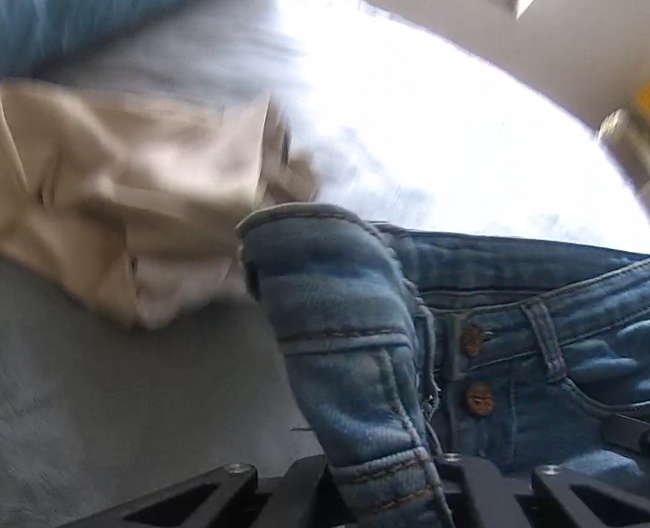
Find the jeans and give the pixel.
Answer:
(541,338)

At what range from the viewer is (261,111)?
53.2 centimetres

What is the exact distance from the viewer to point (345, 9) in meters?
1.18

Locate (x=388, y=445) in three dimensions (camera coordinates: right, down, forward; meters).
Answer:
(0.012, 0.035, 0.085)

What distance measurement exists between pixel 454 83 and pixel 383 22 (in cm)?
31.7

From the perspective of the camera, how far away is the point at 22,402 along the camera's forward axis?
0.32 meters

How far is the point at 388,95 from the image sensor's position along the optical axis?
0.90 m

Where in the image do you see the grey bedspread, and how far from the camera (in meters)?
[424, 110], 0.913 meters

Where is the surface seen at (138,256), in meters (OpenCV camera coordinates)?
(-0.173, -0.010, 0.407)

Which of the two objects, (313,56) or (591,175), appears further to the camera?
(591,175)

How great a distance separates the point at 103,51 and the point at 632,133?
7.131ft

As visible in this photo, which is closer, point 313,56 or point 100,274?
point 100,274

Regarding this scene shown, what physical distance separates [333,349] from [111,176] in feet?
1.40

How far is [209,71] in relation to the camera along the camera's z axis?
0.72 m

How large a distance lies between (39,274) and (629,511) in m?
0.48

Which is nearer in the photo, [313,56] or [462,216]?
[462,216]

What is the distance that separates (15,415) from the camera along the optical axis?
0.31 meters

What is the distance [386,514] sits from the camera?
0.08 meters

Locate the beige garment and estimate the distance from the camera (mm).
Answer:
(98, 196), 418 mm

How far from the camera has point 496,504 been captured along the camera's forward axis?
0.07 m
